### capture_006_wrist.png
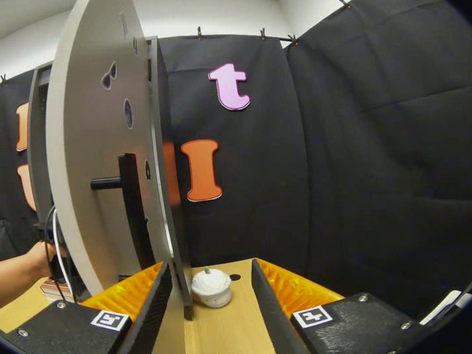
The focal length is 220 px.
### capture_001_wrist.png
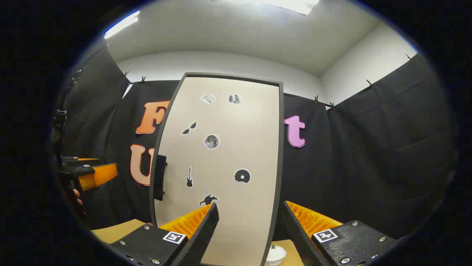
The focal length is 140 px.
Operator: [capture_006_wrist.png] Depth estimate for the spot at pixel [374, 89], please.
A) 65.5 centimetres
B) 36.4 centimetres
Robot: A
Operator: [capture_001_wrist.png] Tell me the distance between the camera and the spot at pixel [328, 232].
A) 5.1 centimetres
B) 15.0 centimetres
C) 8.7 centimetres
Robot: A
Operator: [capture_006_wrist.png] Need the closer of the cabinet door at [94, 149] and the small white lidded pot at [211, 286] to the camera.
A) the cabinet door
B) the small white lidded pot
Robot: A
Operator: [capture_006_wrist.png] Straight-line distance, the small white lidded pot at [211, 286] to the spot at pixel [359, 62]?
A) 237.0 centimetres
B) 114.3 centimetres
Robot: B
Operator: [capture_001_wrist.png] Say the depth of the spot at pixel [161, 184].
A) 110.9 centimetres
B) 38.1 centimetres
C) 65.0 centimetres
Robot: B
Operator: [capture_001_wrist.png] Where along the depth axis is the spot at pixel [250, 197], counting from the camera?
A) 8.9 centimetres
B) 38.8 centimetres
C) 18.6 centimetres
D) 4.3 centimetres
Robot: B
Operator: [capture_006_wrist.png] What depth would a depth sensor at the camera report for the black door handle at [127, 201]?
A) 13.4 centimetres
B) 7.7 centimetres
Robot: A
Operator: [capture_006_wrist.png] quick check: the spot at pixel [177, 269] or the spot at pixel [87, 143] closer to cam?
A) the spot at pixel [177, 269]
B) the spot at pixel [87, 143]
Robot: B
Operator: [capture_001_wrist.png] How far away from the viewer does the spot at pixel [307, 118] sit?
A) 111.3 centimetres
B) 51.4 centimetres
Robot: A
